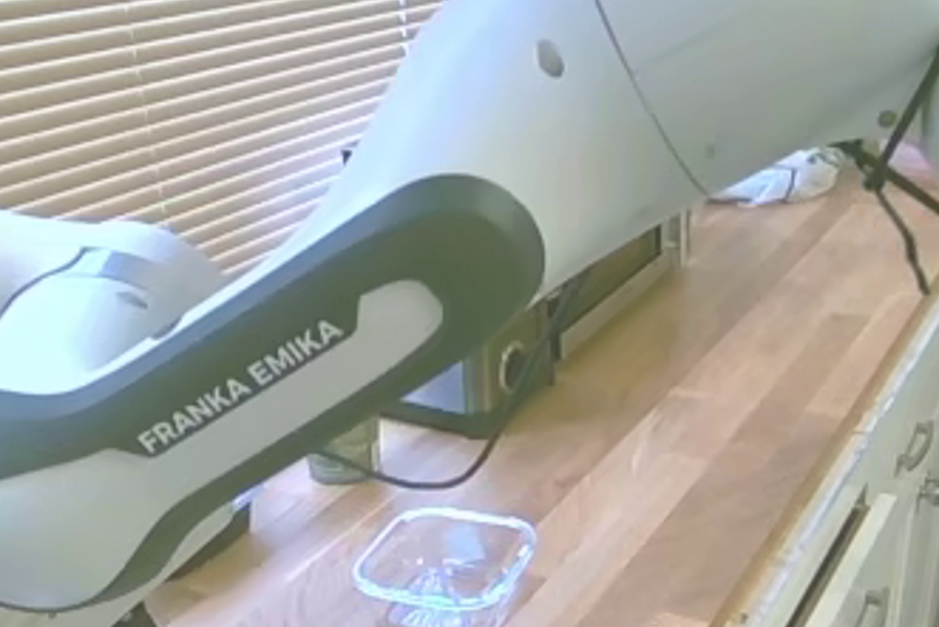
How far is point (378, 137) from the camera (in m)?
0.36
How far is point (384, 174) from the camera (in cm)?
35.4
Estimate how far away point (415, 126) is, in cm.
35.6
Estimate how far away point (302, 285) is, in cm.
35.2
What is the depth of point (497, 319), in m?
0.37
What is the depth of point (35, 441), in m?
0.38
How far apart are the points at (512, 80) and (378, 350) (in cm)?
9.5
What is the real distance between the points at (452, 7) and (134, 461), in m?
0.19
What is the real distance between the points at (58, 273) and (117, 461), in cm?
11.7
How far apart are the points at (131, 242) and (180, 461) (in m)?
0.14
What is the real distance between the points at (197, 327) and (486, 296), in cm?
9.6
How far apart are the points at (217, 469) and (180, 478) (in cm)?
1.3
